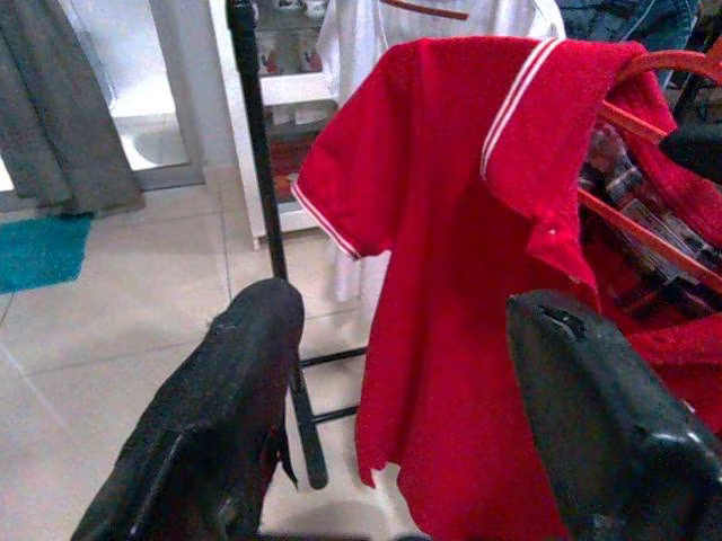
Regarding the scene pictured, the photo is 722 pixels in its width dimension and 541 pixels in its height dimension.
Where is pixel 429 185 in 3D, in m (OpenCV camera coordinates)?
(0.046, -0.063, 0.343)

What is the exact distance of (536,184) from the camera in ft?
0.792

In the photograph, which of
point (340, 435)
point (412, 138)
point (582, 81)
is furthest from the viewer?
point (340, 435)

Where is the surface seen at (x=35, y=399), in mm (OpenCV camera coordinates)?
(-684, 268, 938)

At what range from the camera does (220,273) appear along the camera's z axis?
1.228m

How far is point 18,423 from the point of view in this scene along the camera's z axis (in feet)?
2.948

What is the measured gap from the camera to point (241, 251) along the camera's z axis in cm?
128.7

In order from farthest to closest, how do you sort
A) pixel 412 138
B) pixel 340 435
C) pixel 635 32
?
pixel 340 435
pixel 635 32
pixel 412 138

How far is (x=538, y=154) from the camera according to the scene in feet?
0.780

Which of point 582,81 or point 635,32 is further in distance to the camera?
point 635,32

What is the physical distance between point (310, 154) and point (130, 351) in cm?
85.4

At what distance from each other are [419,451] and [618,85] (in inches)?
15.73

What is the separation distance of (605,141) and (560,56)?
0.066 metres

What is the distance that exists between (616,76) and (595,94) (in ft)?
0.047

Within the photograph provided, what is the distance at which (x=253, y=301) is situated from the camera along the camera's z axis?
0.086 meters

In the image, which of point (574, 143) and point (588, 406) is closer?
point (588, 406)

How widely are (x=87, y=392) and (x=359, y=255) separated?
829 mm

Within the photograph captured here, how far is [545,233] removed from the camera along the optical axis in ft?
0.798

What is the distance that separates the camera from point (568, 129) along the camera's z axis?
0.751 ft

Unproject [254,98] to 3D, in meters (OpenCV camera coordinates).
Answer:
(-0.120, -0.183, 0.489)

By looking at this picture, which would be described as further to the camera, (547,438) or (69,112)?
(69,112)

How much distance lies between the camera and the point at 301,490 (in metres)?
0.804

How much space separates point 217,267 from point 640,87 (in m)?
1.151
